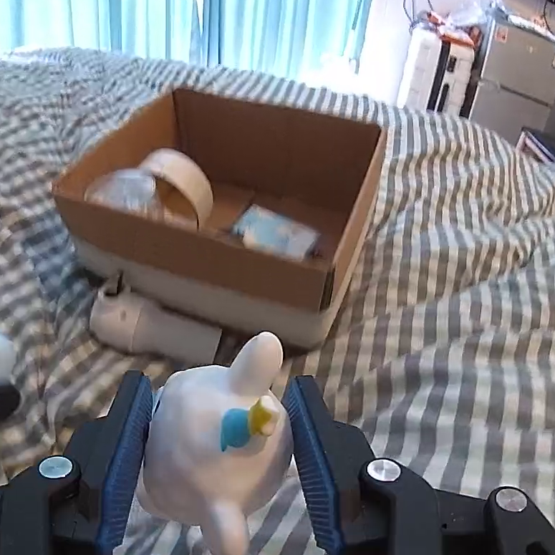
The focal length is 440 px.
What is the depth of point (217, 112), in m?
0.422
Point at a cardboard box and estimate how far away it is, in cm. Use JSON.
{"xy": [309, 166], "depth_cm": 41.9}
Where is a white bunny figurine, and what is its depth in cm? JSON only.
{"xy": [218, 454], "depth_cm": 9.0}
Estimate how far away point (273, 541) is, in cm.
15.5
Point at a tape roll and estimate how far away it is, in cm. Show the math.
Position in the image: (170, 166)
Edge pixels: (153, 152), (211, 209)
Size in pixels = √((211 - 153)² + (209 - 152)²) = 81 px
Physical size ≈ 7.3 cm
Distance = focal length × physical size / size in pixels = 440 × 7.3 / 81 = 39.7 cm
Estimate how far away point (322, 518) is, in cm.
7.1
